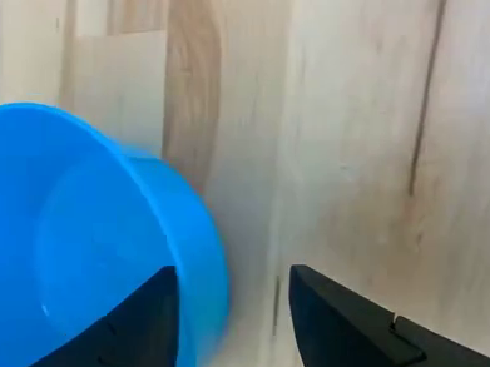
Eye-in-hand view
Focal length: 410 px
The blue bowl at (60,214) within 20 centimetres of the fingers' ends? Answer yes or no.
Yes
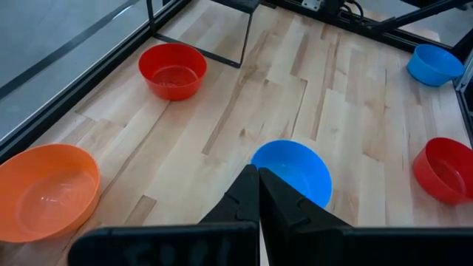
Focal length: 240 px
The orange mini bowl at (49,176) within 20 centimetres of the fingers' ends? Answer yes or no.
No
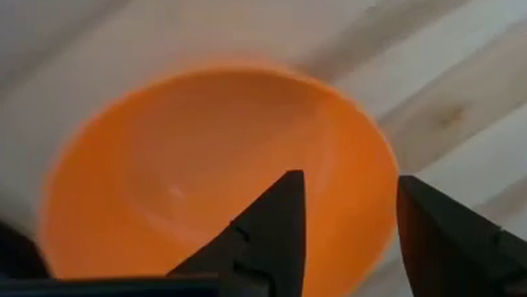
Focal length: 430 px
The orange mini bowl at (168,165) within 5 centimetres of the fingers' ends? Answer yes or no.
No
